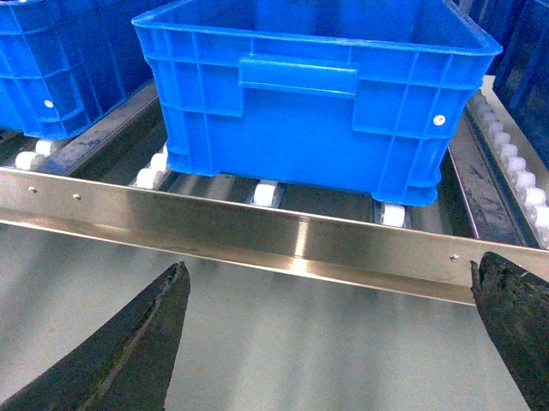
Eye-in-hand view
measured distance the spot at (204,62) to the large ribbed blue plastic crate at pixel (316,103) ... 0.109 m
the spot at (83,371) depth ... 0.063 m
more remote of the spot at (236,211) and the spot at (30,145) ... the spot at (30,145)
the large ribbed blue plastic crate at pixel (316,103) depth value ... 0.315 m
